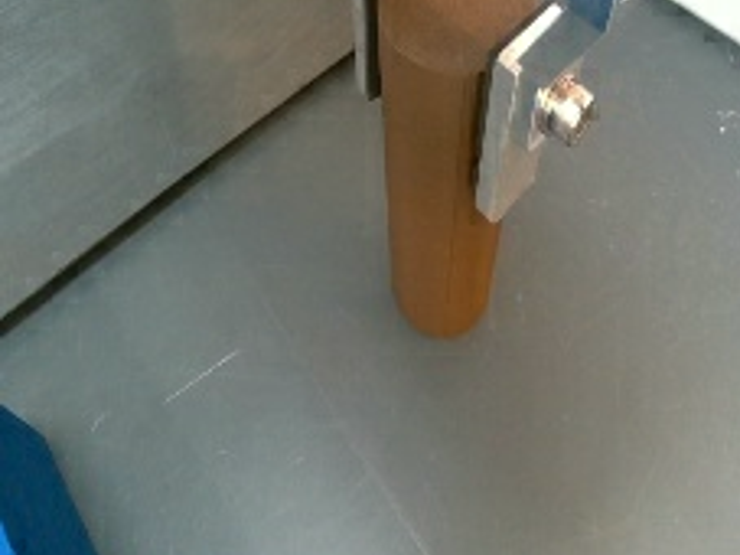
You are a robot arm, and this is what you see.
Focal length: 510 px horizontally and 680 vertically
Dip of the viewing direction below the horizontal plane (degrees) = 58
